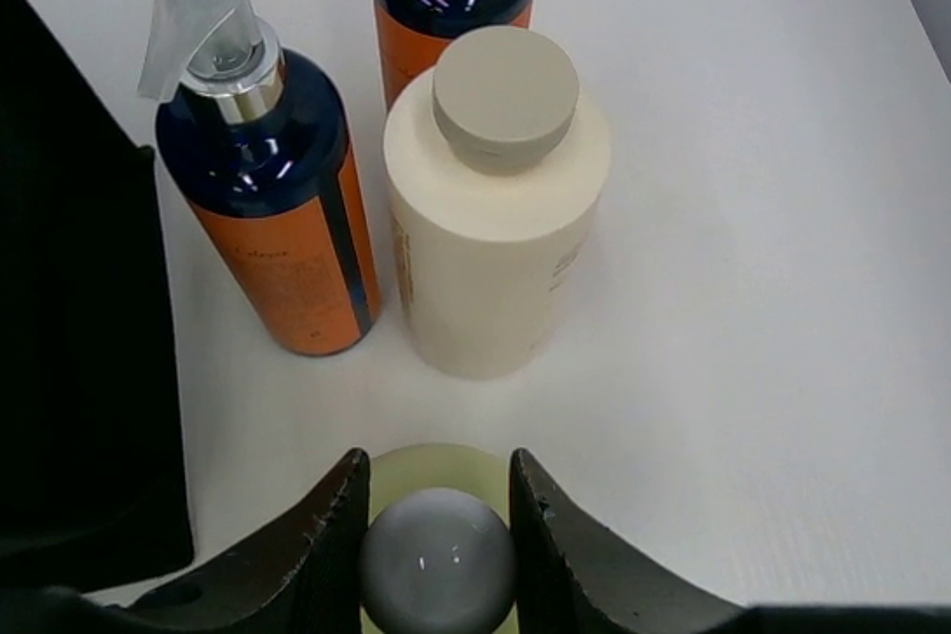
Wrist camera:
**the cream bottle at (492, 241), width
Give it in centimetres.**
6.2 cm

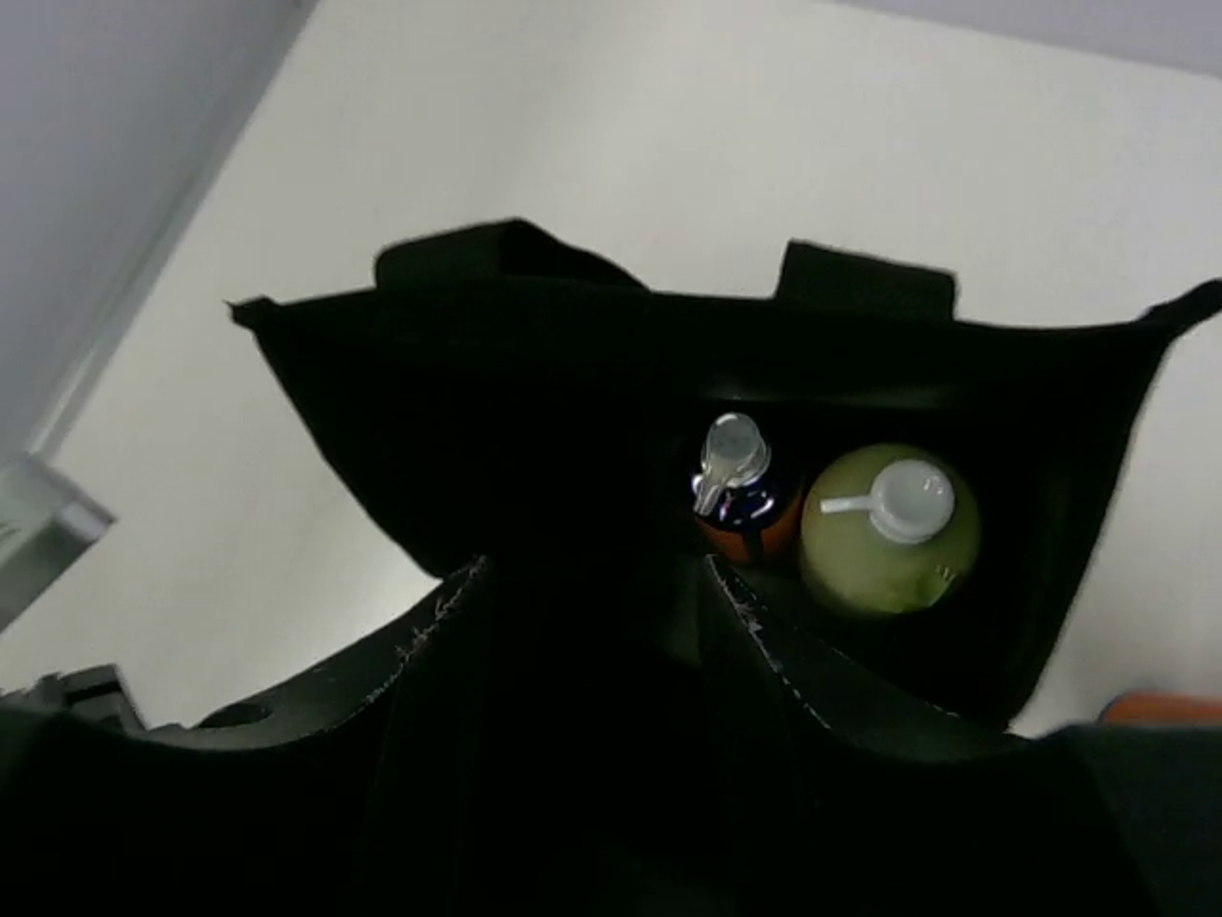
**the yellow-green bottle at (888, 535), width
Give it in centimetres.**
7.2 cm

